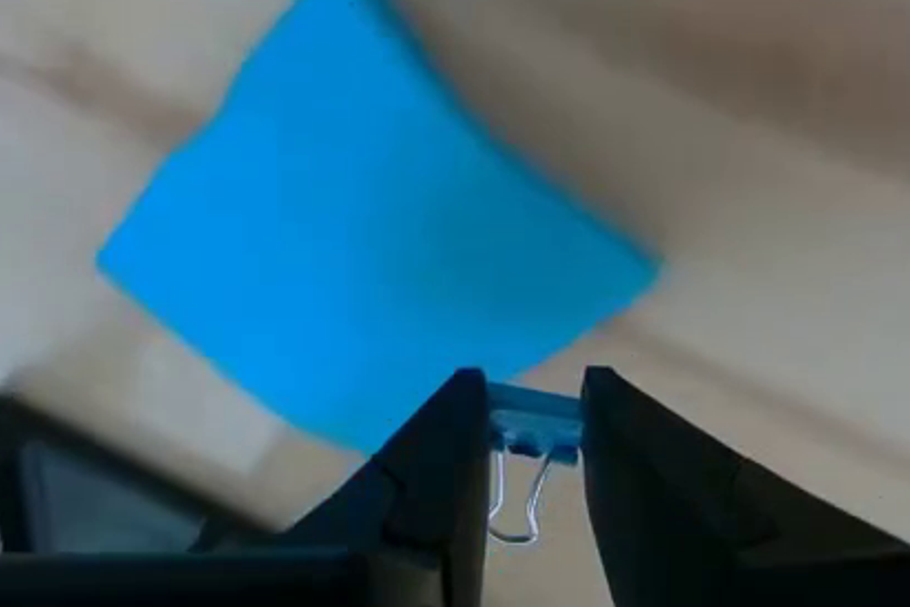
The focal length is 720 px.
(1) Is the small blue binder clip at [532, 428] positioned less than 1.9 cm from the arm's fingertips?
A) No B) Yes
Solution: B
